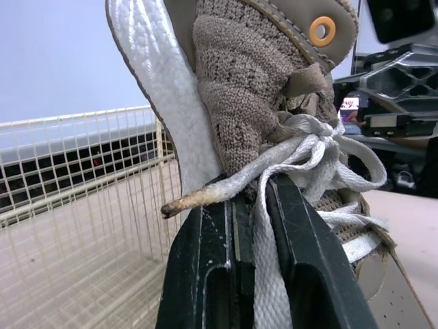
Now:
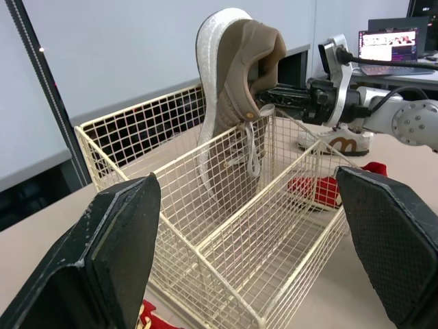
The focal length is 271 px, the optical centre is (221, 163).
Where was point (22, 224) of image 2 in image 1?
out of view
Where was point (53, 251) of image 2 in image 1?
on the gripper
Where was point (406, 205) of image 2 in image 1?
on the gripper
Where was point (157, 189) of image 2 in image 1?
on the gripper
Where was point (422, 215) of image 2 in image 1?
on the gripper
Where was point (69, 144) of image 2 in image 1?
out of view
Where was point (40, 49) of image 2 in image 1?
out of view
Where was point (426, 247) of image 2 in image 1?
on the gripper
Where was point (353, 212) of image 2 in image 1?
on the gripper
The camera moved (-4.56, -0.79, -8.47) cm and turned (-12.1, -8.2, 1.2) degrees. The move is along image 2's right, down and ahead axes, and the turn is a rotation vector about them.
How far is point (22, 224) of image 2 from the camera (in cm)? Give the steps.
Match in image 1: out of view, so can't triangulate
Depth by eye ~ 50.7 cm
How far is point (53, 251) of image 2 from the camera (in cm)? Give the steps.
Match in image 1: it moves with the camera, so can't triangulate
Depth by eye ~ 5.8 cm
